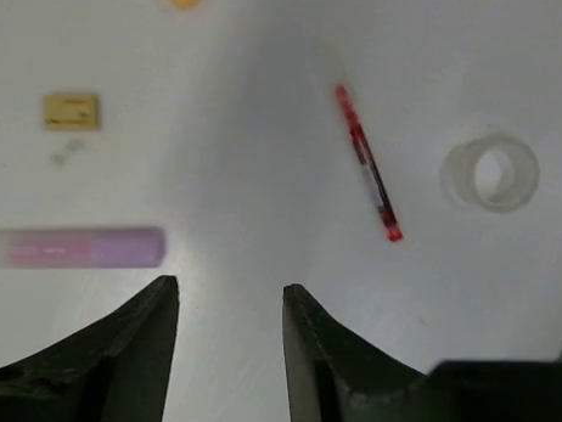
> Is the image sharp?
No, it's rather blurry
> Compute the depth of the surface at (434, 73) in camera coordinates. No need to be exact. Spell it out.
three hundred thirty-eight millimetres
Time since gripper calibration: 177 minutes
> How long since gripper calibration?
It has been 177 minutes since the gripper was calibrated.
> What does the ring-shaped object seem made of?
Clear plastic or glass
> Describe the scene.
Black gripper fingers reach in from the bottom over a pale grey-white surface. Spread out on it are a slim red pen, a pink and purple cylinder like a marker, a small yellowish-tan block and a translucent ring. Part of an orange item shows at the top edge.
